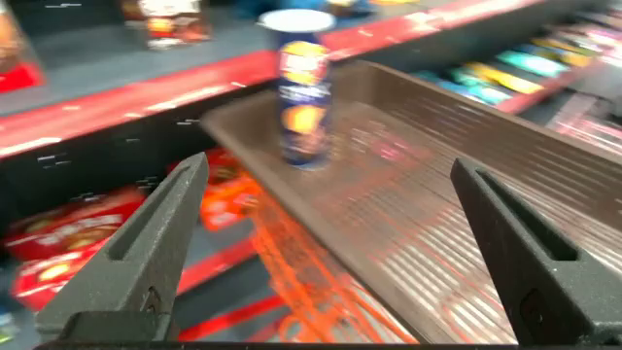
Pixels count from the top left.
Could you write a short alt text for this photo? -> A robot gripper reaches toward a shopping basket with a tall container in it, beside shelves of packaged goods.
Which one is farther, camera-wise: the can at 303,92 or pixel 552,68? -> pixel 552,68
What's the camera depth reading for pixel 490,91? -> 0.991 metres
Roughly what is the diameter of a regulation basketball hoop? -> About 46 cm (18 inches)
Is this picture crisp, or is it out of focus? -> Blurry and out of focus
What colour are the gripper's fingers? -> Dark grey
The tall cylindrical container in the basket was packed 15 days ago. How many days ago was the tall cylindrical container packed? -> 15 days
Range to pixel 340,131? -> 0.510 metres
